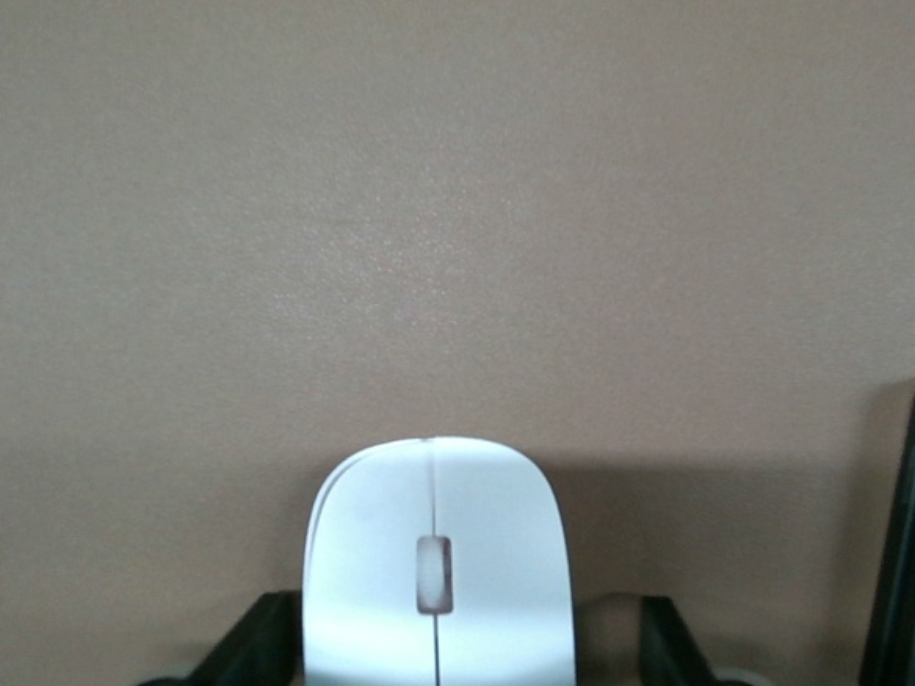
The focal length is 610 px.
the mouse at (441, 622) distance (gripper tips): 37 mm
